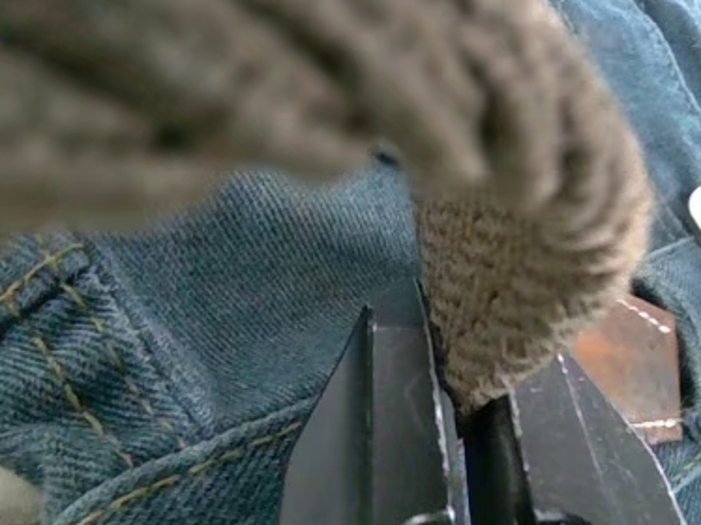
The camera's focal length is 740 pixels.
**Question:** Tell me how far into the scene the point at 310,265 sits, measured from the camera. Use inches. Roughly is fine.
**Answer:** Roughly 5 in from the viewpoint.

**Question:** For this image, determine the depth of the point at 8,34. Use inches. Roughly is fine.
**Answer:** I'd say 2 in.

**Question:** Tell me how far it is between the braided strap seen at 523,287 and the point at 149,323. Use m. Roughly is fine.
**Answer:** Approximately 0.06 m.

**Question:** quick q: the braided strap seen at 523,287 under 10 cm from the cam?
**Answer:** yes

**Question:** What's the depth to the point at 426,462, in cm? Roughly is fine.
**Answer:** Estimated at 6 cm.

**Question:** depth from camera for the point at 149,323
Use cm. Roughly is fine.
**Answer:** Roughly 10 cm from the viewpoint.

